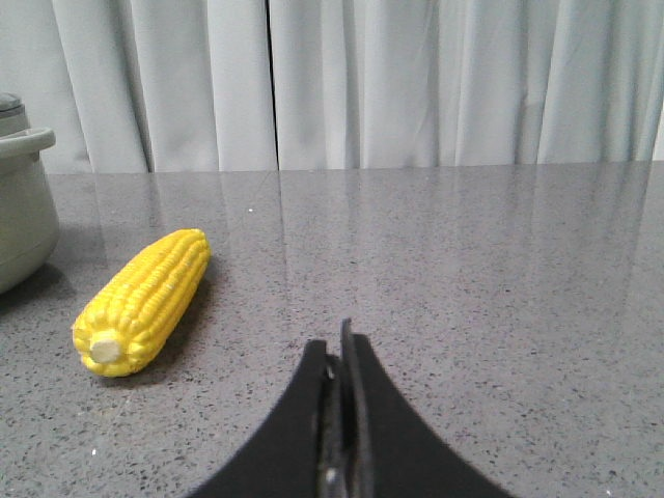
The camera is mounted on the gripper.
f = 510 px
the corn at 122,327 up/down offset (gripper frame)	7.1 centimeters down
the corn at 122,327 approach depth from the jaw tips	14.2 centimeters
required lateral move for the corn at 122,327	left
